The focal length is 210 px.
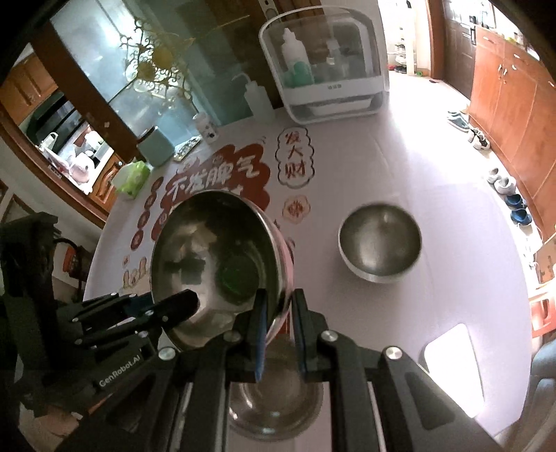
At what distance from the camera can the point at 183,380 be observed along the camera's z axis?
63 mm

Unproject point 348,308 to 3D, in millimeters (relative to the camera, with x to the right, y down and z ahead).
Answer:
(94, 94, 268)

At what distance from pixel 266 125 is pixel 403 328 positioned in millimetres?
576

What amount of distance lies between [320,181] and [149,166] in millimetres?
677

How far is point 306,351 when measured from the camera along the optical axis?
0.242 feet

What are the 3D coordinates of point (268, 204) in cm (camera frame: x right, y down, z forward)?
(-1.9, -6.6, 39.6)

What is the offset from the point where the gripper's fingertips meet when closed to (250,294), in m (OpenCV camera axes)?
(-0.025, 0.008, 0.038)

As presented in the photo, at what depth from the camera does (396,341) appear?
22.4 centimetres

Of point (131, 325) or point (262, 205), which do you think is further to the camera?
point (262, 205)

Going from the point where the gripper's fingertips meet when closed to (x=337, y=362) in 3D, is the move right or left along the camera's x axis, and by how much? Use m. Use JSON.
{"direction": "right", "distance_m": 0.020}

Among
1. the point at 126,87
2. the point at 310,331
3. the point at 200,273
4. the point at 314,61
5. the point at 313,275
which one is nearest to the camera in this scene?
the point at 310,331

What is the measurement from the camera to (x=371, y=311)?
255 mm

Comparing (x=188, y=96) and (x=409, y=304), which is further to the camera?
(x=188, y=96)

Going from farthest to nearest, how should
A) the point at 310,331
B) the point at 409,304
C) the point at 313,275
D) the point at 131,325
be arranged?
the point at 313,275, the point at 409,304, the point at 131,325, the point at 310,331

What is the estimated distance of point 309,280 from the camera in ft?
0.998

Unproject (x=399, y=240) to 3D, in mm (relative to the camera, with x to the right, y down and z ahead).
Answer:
(162, 1, 253)

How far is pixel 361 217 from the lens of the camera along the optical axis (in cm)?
27.3

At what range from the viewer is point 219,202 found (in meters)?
0.152

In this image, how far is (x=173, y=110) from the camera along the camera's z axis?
0.596 m

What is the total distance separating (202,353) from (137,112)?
885 mm

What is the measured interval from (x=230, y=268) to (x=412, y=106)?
2.045 feet

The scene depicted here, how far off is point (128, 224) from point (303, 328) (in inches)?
26.70

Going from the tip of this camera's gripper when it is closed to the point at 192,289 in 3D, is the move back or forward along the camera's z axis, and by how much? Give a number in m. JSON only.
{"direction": "forward", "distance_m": 0.049}

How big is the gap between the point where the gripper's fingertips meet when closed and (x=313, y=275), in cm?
18.5

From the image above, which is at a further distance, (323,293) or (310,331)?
(323,293)

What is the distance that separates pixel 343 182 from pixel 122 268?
0.586 metres

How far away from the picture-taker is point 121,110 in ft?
1.741
